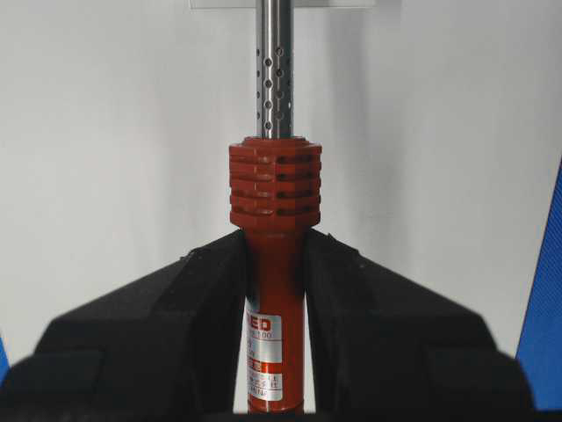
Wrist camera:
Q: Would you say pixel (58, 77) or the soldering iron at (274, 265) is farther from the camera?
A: pixel (58, 77)
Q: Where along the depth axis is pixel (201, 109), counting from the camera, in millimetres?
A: 196 millimetres
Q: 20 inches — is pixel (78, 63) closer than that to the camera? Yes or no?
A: yes
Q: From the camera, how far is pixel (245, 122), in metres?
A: 0.200 metres
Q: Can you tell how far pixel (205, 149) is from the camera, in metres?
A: 0.203 metres
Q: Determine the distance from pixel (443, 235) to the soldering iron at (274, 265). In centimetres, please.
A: 10.9 centimetres
